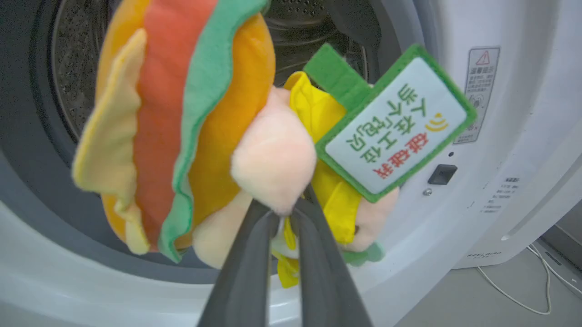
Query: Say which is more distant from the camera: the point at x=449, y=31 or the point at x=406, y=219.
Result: Probably the point at x=406, y=219.
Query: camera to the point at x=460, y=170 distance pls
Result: Around 0.213 m.
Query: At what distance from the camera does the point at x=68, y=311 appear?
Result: Somewhere near 0.221 m.
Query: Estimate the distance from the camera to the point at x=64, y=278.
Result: 0.216 m or so.
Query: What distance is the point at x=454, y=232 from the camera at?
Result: Maybe 0.237 m.
